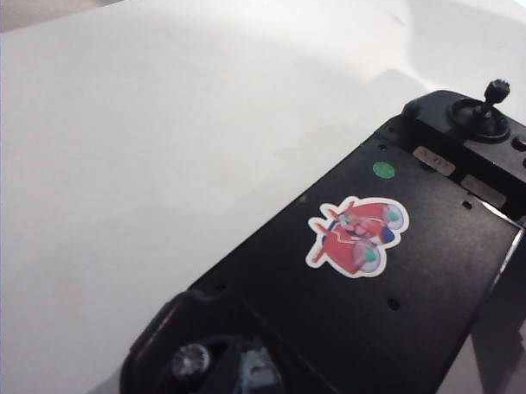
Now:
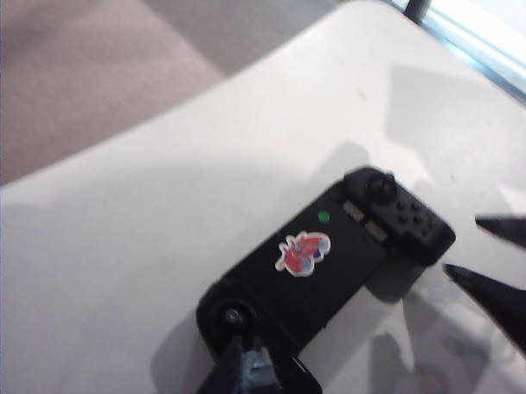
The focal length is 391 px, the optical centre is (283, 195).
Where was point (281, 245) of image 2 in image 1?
[313, 221]
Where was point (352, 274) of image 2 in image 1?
[463, 271]
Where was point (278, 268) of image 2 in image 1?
[312, 263]
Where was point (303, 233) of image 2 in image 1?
[351, 199]
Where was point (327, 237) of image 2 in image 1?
[398, 203]
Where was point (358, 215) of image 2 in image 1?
[445, 168]
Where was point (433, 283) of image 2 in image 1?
out of view
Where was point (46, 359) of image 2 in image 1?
out of view
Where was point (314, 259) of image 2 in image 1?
[383, 244]
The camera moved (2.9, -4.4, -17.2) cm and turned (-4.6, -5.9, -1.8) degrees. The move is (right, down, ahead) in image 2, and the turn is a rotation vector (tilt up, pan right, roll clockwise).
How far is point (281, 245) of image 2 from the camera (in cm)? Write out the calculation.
Match in image 1: (313, 221)
Lens distortion: small
With the camera's turn undone = (313, 221) rotated by (4.6, 5.9, 1.8) degrees = (354, 191)
Shift in x = 354 - 281 = 73 px
Pixels from centre = 354 - 283 = 71 px
Depth = (focal length × move right - pixels from centre × move ahead) / shift = (391 × 2.9 - 71 × (-17.2)) / 73 = (1133.9 - (-1221.2)) / 73 = 2355.1 / 73 = 32.3 cm
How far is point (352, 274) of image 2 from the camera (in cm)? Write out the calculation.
Match in image 1: (463, 271)
Lens distortion: small
With the camera's turn undone = (463, 271) rotated by (4.6, 5.9, 1.8) degrees = (509, 249)
Shift in x = 509 - 352 = 157 px
Pixels from centre = 509 - 283 = 226 px
Depth = (focal length × move right - pixels from centre × move ahead) / shift = (391 × 2.9 - 226 × (-17.2)) / 157 = (1133.9 - (-3887.2)) / 157 = 5021.1 / 157 = 32.0 cm
